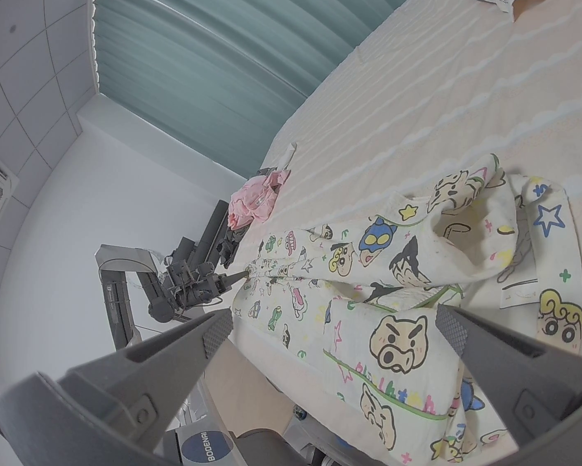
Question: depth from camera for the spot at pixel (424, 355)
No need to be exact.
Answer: Around 103mm

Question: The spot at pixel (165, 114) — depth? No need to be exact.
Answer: Around 2163mm

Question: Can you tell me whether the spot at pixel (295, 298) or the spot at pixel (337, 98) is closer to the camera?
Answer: The spot at pixel (295, 298)

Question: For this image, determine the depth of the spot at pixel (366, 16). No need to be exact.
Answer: Around 862mm

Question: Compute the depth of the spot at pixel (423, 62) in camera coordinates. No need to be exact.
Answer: Around 283mm

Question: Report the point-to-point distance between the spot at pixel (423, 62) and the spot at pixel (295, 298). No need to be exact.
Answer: Around 498mm

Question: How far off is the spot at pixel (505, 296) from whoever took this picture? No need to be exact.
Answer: Around 104mm

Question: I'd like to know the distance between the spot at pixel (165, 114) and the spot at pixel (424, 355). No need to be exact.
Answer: Around 2976mm

